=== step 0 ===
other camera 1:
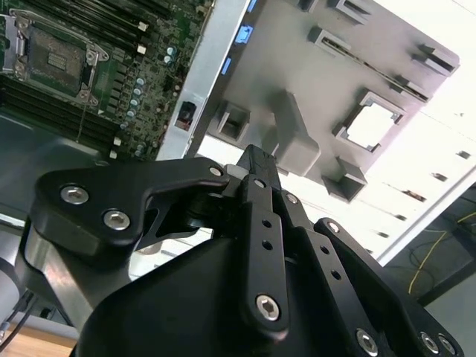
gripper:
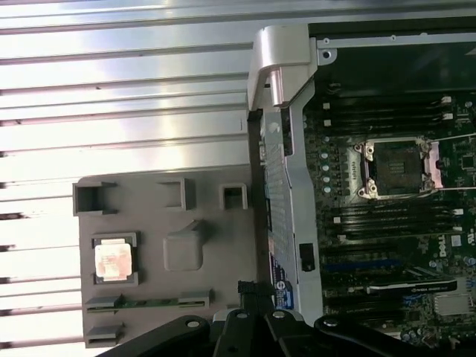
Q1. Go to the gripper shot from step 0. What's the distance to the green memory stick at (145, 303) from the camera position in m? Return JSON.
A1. {"result_m": 0.355}

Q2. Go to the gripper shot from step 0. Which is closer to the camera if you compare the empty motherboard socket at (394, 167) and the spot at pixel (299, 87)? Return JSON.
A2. {"result": "spot at pixel (299, 87)"}

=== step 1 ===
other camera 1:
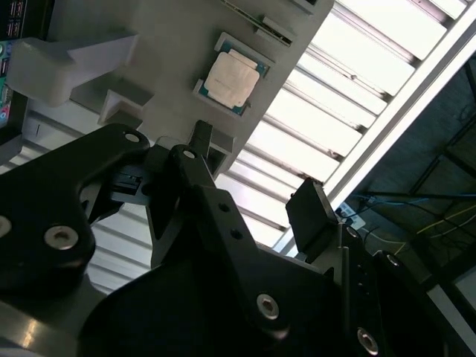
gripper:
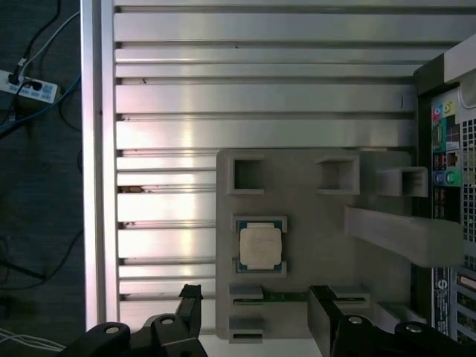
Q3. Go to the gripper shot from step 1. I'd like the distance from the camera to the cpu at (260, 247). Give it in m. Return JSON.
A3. {"result_m": 0.306}

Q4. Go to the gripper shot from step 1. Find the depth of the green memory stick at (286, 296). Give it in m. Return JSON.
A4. {"result_m": 0.312}

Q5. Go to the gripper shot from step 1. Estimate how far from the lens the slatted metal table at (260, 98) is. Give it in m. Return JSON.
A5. {"result_m": 0.326}

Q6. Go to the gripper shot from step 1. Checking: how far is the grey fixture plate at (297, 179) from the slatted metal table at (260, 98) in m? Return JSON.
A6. {"result_m": 0.099}

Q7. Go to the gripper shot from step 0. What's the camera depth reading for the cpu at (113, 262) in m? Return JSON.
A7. {"result_m": 0.348}

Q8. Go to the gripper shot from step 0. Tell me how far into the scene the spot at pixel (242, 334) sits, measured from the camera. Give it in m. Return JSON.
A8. {"result_m": 0.096}

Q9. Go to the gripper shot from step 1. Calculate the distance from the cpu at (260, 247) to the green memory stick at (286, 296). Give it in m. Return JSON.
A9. {"result_m": 0.061}

